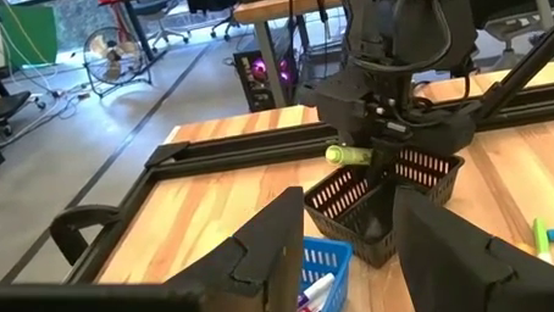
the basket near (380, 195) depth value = 0.47 m
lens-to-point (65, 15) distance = 4.60 m
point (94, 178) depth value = 2.70 m
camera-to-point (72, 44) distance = 4.74 m
